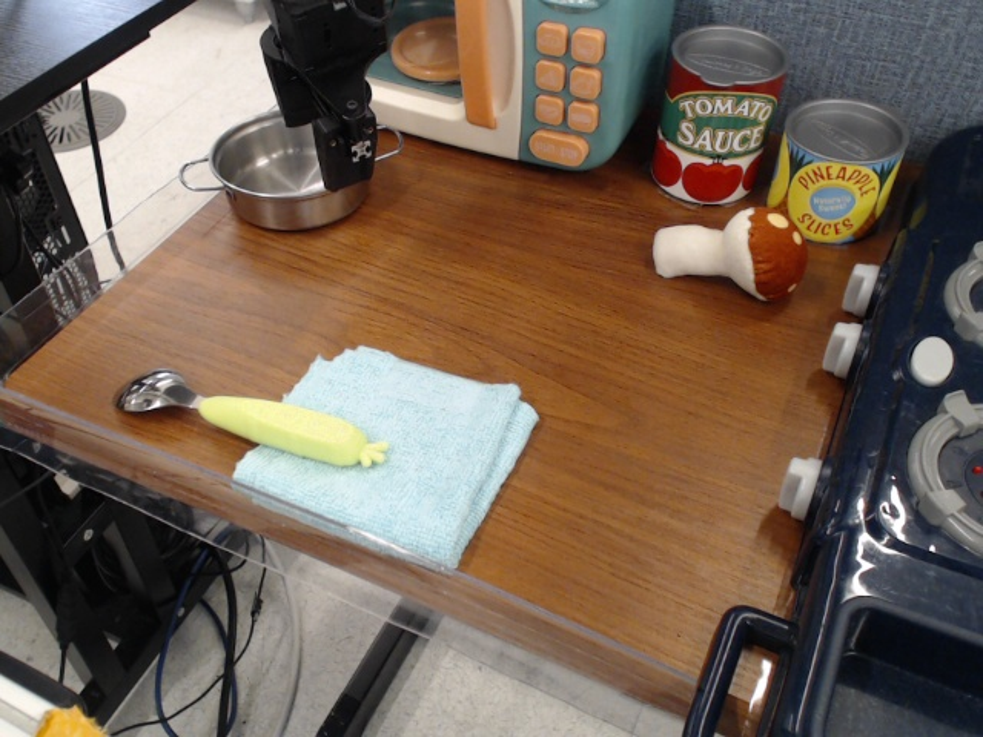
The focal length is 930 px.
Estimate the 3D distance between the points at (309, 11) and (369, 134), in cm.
6.5
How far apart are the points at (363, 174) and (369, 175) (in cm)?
0.4
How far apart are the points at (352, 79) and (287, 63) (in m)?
0.033
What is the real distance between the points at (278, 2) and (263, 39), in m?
0.077
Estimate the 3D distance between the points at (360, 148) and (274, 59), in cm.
7.8
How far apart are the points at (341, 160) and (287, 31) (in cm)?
6.5
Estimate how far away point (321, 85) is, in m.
0.446
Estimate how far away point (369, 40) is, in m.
0.452
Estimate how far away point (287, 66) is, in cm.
45.5
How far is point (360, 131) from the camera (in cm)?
44.8
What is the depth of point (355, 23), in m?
0.440
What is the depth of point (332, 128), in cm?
45.2
